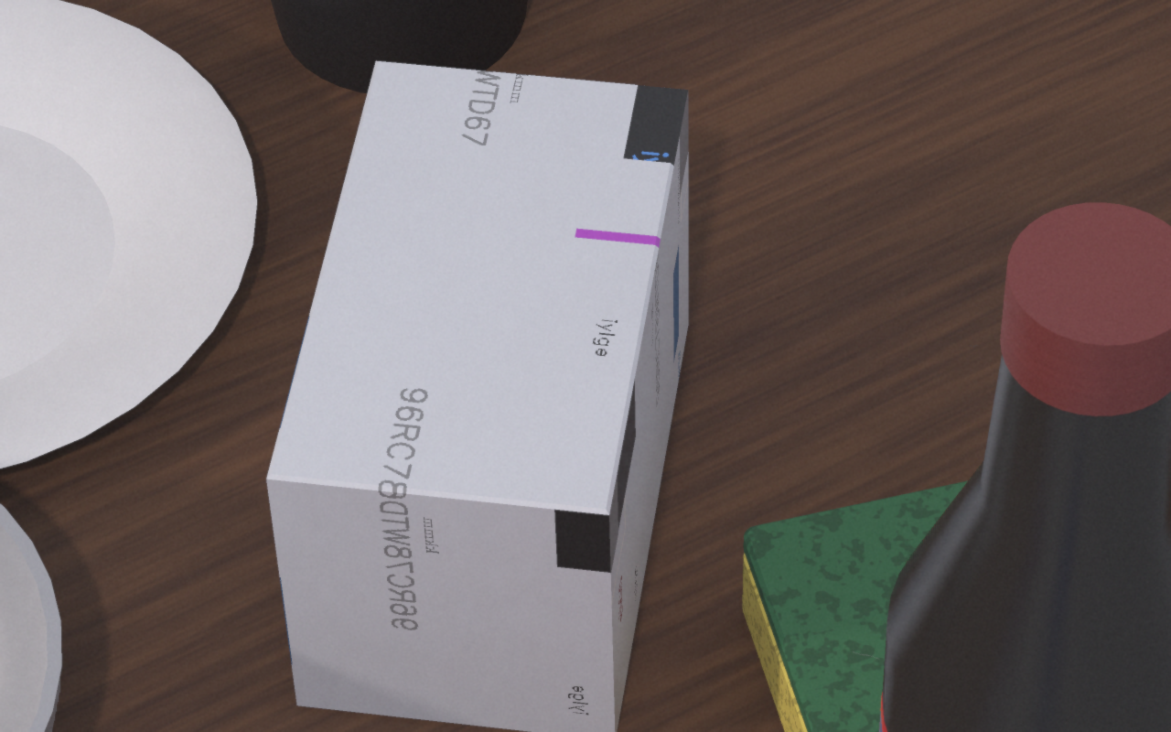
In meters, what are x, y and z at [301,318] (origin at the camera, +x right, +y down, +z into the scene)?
(-0.067, -0.011, 0.896)

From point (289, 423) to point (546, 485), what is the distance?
0.181 feet

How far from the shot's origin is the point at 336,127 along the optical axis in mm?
937

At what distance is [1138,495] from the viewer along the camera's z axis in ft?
2.009

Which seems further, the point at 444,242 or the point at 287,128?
the point at 287,128

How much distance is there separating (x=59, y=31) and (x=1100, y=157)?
25.9 cm

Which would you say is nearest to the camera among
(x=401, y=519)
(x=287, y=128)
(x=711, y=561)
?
(x=401, y=519)

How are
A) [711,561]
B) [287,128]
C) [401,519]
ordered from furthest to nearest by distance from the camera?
[287,128]
[711,561]
[401,519]

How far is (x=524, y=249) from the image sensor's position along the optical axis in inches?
31.54

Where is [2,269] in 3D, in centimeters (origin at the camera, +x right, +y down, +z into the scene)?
(-13.9, -2.3, 90.3)

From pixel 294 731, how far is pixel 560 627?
0.071 meters

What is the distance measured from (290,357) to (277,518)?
0.397 feet

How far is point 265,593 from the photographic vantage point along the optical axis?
0.844 meters

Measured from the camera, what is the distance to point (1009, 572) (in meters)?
0.628

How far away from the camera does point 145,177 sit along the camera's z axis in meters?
0.915

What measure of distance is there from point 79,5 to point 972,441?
25.2 cm

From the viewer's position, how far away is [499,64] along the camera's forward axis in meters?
0.950

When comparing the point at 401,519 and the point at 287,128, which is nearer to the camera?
the point at 401,519

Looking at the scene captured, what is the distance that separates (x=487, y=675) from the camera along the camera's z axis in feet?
2.636

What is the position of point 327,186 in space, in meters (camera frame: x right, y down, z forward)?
(-0.063, -0.044, 0.924)

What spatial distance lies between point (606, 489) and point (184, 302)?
163mm

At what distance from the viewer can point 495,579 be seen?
0.777m
